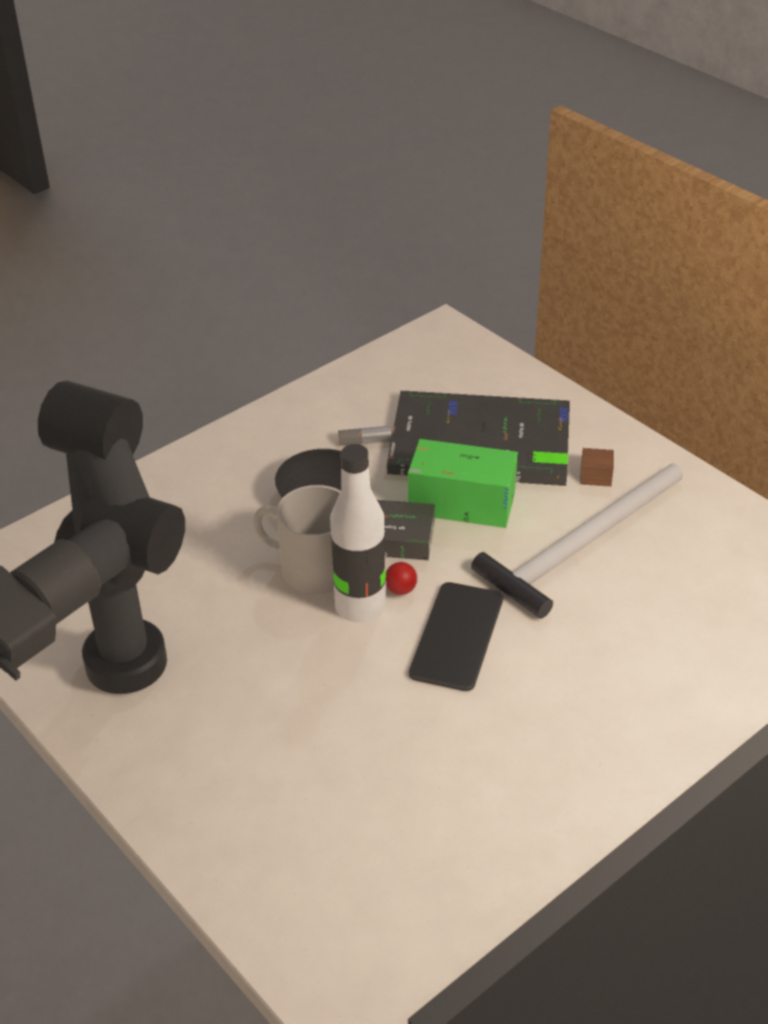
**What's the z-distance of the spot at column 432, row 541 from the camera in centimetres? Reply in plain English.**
The spot at column 432, row 541 sits 174 cm from the camera.

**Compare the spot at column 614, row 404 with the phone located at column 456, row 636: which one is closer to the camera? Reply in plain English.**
Of the spot at column 614, row 404 and the phone located at column 456, row 636, the one in front from the camera's view is the phone located at column 456, row 636.

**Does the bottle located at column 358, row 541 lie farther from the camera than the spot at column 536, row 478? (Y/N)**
N

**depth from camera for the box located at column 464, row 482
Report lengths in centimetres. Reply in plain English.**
Looking through the camera, the box located at column 464, row 482 is about 172 cm away.

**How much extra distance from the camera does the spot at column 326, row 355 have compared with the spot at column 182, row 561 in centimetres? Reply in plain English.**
Along the optical axis, the spot at column 326, row 355 is offset behind the spot at column 182, row 561 by 179 cm.

